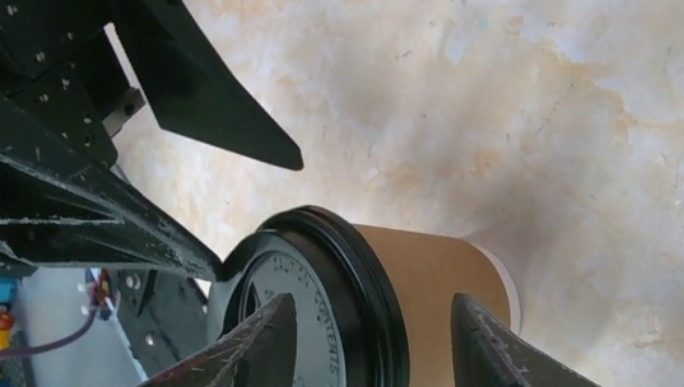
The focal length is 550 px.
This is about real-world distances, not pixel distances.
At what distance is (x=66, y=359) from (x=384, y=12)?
22.82 inches

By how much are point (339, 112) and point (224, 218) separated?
0.140m

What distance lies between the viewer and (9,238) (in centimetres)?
20.6

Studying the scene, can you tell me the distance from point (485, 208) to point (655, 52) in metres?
0.089

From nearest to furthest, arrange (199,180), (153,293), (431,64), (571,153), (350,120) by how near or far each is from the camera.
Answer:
(571,153) → (431,64) → (350,120) → (199,180) → (153,293)

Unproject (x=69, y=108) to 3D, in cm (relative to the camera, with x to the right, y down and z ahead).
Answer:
(-10.3, -3.2, 22.0)

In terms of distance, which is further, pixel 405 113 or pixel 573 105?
pixel 405 113

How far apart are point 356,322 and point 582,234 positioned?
105 millimetres

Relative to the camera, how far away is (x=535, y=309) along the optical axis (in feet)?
0.716

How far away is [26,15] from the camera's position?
0.197 metres

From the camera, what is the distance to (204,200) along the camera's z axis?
1.404 ft

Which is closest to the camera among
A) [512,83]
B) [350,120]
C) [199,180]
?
[512,83]

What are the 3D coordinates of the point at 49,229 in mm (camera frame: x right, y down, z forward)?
(-108, 14, 213)

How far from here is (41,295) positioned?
730mm

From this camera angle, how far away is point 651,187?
7.32 inches

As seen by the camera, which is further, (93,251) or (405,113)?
(405,113)

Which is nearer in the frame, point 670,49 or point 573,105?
point 670,49

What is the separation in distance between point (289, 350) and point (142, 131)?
0.430m

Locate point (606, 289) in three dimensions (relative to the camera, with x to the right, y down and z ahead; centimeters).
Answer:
(10.0, 3.6, 19.7)

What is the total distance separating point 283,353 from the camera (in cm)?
12.2

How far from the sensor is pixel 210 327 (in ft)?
0.682

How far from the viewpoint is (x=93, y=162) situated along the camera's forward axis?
0.182m

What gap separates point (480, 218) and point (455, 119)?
4.8 cm
